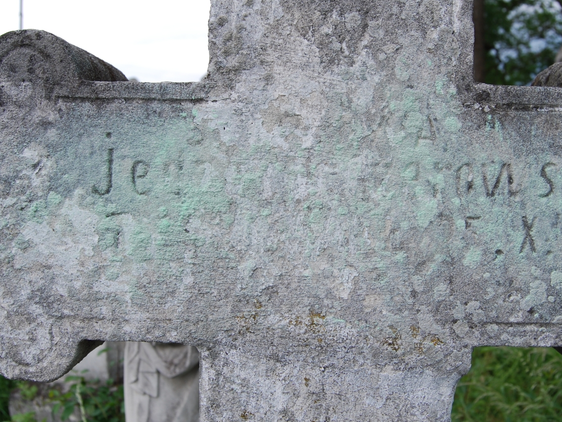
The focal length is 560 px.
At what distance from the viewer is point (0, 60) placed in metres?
1.31

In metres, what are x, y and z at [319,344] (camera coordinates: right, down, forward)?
(0.09, 0.32, 1.35)

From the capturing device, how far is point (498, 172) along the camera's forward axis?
128 cm

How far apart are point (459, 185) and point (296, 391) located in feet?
2.06

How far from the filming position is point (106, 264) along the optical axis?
4.41ft

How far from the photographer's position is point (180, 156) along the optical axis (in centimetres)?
131

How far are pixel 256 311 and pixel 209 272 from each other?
145 millimetres

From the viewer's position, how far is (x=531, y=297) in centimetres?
131

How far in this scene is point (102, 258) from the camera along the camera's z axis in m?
1.34

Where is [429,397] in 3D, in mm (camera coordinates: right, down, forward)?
(359, 449, 1346)

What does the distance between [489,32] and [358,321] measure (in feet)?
50.1

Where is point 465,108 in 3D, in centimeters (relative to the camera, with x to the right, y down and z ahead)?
(43, -24, 128)

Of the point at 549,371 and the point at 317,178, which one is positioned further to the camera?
the point at 549,371

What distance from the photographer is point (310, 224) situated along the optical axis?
1.31m

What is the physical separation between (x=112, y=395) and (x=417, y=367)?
193 centimetres

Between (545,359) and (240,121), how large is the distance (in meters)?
2.98

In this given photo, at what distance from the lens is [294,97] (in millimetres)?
1290

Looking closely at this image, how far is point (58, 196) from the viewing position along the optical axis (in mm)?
1326

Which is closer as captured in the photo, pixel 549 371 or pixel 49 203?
pixel 49 203

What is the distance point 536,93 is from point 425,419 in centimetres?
81
